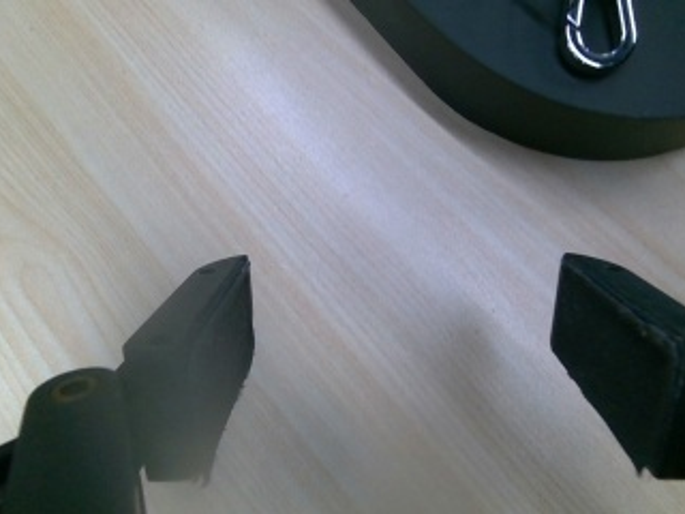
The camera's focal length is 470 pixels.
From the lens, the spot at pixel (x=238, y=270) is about 0.09 metres away.
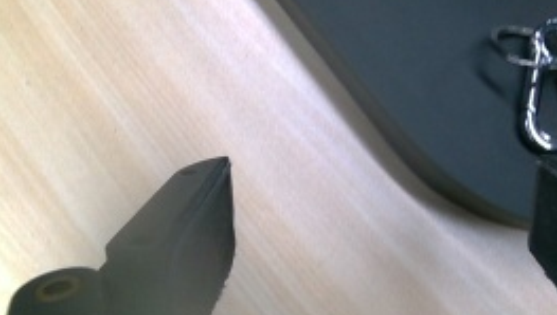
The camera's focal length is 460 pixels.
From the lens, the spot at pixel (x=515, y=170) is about 0.16 metres away.
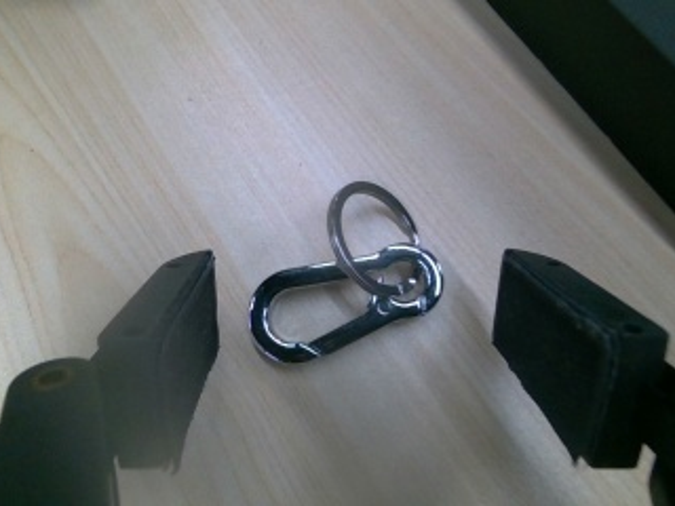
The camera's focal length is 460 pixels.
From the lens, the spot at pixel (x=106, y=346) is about 0.06 metres away.
